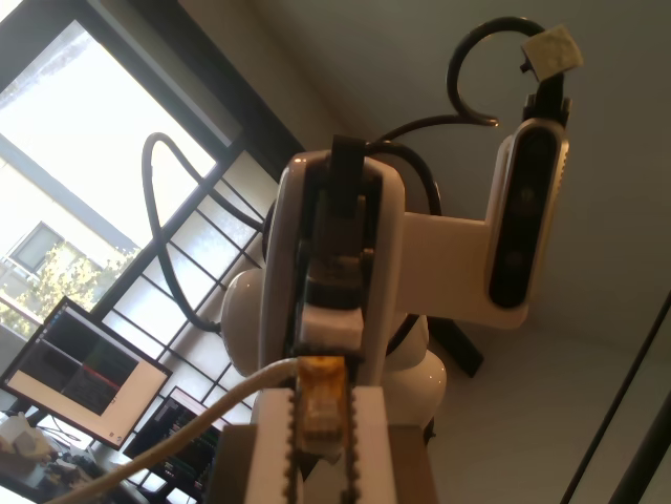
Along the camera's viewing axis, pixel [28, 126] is 2490 millimeters out.
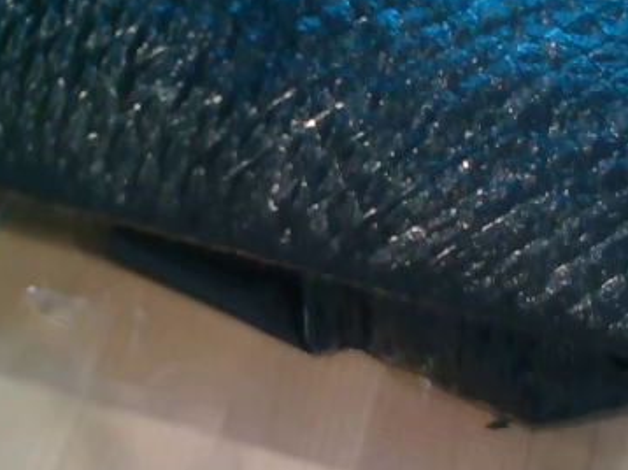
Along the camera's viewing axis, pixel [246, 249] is 257 millimeters out.
